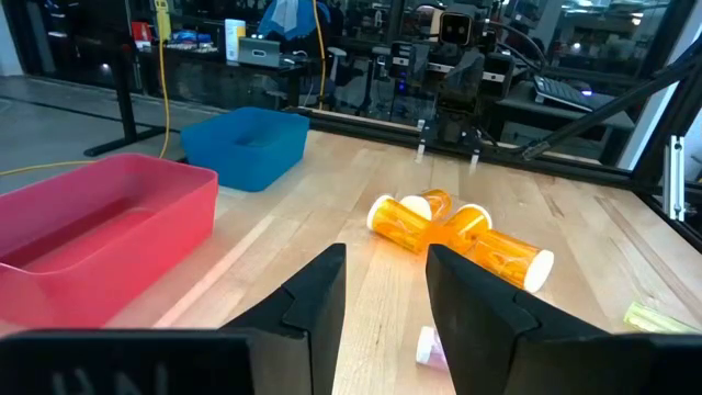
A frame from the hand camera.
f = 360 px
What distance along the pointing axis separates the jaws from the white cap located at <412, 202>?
29.7 cm
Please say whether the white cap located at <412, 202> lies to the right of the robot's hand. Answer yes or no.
yes
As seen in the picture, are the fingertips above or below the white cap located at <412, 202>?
below
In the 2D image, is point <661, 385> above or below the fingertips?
below
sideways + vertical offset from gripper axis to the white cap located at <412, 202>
right: 5.8 cm, down: 8.7 cm
